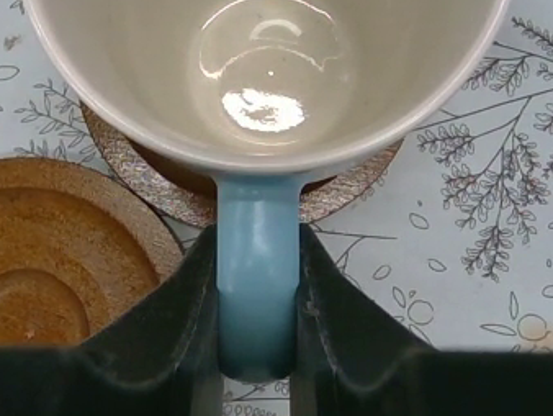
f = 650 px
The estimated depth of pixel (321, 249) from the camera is 12.5 cm.
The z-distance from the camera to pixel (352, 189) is 20.1 cm.
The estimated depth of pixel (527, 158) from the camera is 21.5 cm.
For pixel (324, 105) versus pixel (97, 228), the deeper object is pixel (97, 228).
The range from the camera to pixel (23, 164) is 19.7 cm.
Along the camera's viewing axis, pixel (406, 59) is 13.3 cm out.
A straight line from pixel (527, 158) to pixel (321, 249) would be 12.0 cm long.
